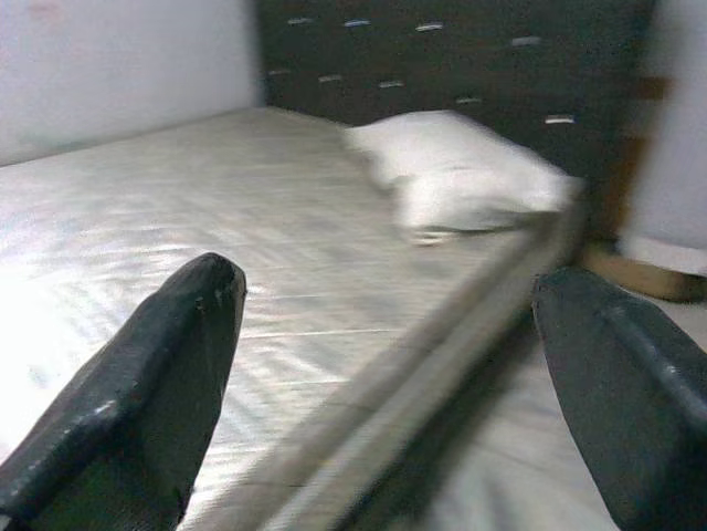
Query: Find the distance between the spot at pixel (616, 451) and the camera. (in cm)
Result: 7.3
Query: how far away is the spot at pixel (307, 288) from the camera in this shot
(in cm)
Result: 79.5
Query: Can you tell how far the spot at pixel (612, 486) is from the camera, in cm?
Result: 7.5
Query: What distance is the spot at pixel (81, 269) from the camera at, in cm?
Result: 83.4
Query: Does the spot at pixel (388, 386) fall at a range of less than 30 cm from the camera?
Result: no
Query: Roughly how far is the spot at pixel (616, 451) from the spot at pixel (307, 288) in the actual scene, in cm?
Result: 73.2
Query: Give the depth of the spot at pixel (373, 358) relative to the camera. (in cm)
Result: 65.8
